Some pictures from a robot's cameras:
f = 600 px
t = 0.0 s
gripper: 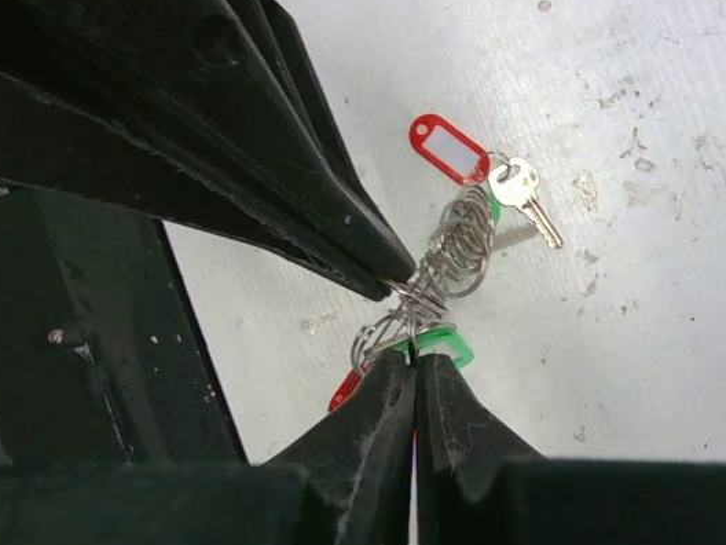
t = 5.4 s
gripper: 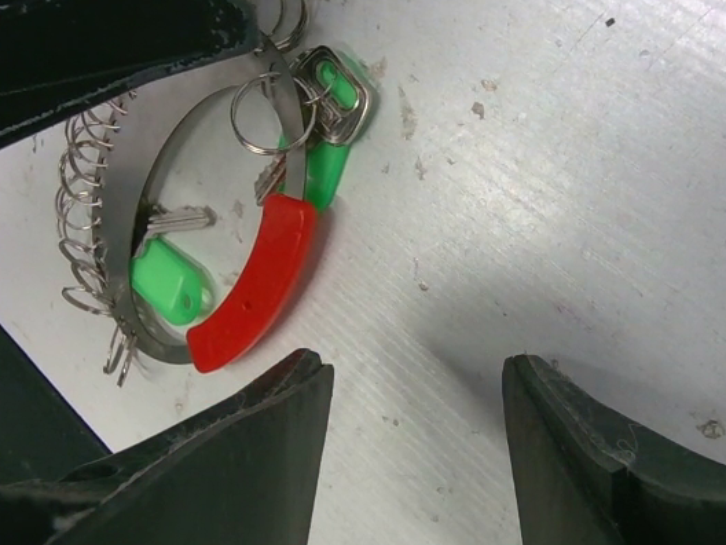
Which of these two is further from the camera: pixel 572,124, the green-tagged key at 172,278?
the green-tagged key at 172,278
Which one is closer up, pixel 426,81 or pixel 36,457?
pixel 426,81
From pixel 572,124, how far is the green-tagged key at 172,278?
15.1 cm
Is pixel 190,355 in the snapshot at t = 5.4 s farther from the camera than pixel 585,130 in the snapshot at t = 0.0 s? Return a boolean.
false
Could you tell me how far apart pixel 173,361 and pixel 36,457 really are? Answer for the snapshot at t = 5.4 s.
14.8 cm
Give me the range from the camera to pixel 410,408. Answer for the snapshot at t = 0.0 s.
10.5 cm
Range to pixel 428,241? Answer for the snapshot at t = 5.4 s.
16.4 cm
